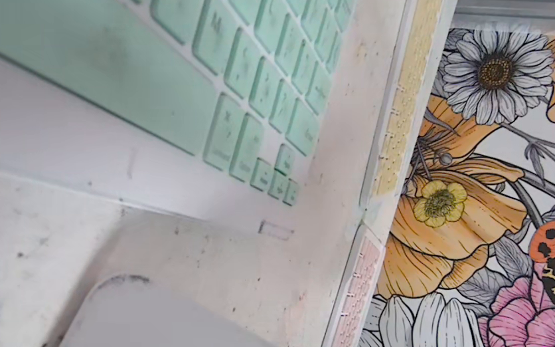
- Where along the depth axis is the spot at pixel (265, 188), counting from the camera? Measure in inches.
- approximately 7.2 inches
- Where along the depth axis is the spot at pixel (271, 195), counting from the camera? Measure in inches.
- approximately 7.5 inches
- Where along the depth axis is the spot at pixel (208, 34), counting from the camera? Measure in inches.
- approximately 5.0 inches
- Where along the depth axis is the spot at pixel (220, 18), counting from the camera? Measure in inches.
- approximately 5.1 inches
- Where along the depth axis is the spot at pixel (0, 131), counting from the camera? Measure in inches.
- approximately 3.0 inches
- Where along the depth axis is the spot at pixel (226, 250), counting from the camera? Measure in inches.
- approximately 6.7 inches
